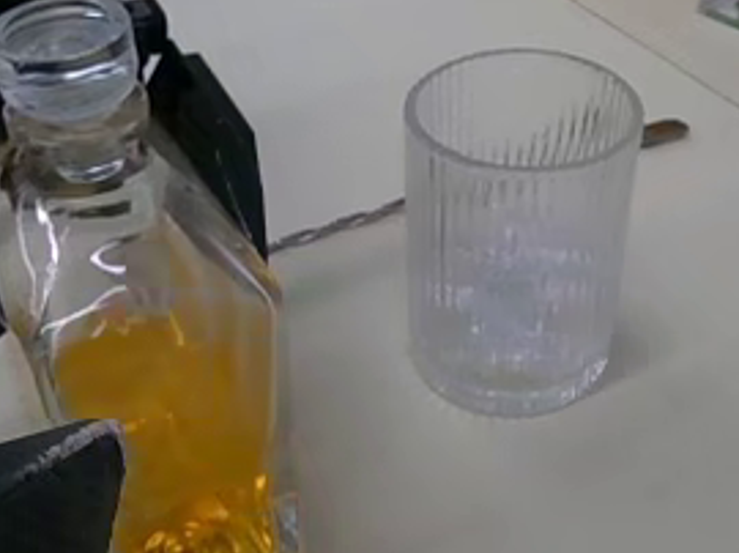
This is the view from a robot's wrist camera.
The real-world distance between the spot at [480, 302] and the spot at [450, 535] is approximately 6.8 cm.
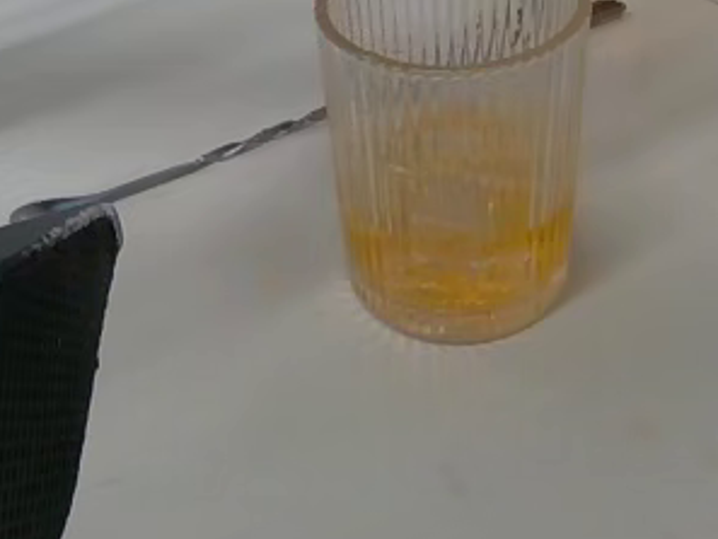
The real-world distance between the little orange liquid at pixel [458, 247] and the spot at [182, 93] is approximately 16.4 cm.
